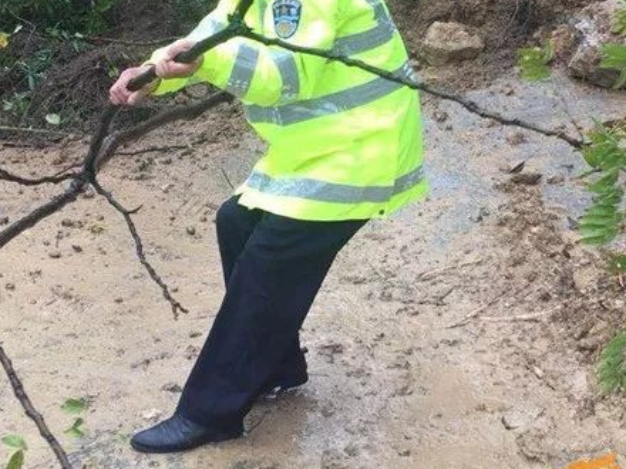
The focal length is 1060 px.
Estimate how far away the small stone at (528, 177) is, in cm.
436.7
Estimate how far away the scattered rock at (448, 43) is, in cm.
549.2
